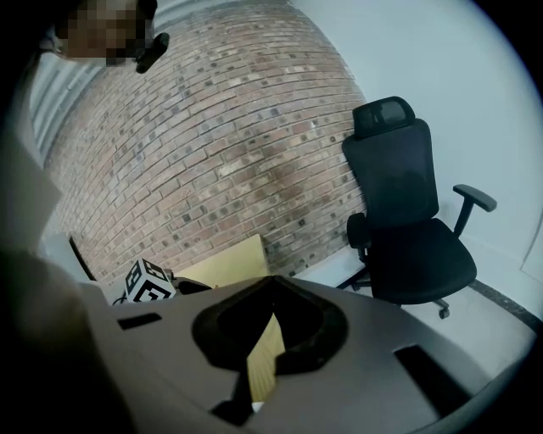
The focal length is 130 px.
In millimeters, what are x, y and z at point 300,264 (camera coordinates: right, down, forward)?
(172, 338, 771)

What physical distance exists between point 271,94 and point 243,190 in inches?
20.63

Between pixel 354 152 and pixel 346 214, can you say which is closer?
pixel 354 152

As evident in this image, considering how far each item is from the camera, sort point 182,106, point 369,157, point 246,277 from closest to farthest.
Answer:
point 246,277, point 182,106, point 369,157

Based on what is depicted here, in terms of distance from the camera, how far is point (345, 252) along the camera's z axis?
0.809 meters

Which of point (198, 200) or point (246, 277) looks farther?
point (198, 200)

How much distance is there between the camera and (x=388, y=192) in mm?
560

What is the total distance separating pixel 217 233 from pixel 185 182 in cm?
30.3

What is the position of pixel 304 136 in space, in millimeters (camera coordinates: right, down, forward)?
(159, -395, 604)

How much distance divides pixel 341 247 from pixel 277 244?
1.540ft

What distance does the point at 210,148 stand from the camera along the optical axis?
53.4 cm

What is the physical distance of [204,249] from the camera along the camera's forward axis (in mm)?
633

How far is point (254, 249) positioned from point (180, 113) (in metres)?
0.757

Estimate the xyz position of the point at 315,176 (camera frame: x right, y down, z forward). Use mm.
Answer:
(225, -193, 663)

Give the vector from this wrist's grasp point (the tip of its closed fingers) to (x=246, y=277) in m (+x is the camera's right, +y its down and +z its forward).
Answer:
(-0.077, 0.150, 0.259)

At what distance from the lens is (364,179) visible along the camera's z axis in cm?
61.5

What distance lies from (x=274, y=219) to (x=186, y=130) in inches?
25.12

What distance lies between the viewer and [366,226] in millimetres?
442

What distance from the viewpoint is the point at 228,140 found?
54.1cm

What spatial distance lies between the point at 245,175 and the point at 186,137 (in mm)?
356

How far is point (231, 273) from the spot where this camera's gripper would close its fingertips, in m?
0.382

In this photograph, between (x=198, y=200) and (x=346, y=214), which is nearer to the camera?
(x=198, y=200)

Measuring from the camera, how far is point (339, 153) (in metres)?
0.661

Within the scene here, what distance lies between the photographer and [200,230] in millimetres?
608

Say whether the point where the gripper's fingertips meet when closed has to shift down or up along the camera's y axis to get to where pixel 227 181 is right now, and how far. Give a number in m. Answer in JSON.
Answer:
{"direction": "up", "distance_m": 0.199}

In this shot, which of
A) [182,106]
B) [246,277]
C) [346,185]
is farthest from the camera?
[346,185]

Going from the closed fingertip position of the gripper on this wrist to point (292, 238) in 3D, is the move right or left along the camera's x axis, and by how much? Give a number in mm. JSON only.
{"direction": "right", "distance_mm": 113}
